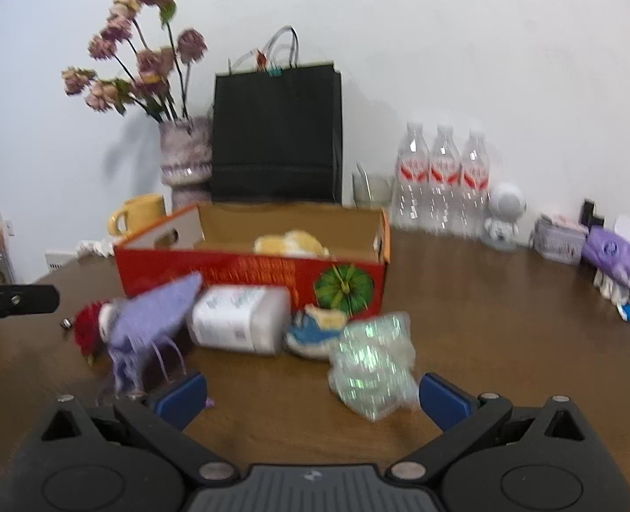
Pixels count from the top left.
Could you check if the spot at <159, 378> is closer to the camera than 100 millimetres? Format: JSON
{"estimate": false}

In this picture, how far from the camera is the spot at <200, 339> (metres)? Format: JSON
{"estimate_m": 0.277}

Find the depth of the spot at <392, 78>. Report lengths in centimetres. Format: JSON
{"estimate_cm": 59.6}

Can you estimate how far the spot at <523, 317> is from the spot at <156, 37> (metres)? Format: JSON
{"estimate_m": 1.006}

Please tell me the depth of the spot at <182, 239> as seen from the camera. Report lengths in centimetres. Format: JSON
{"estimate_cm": 51.5}

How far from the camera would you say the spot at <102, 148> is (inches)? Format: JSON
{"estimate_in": 32.3}

